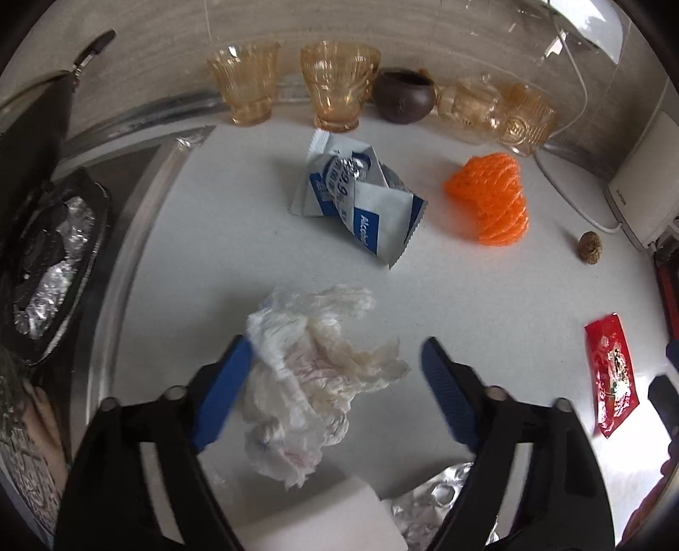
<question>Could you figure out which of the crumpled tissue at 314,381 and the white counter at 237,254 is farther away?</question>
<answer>The white counter, I'd say.</answer>
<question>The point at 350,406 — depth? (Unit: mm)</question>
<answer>Depth: 128 mm.</answer>
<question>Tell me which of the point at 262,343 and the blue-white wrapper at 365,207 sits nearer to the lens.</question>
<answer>The point at 262,343, I think.</answer>
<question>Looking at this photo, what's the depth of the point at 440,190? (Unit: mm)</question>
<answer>It's 208 mm away.</answer>
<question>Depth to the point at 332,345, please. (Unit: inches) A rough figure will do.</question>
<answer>Approximately 5 in.</answer>
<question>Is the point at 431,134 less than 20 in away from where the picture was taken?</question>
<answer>yes</answer>
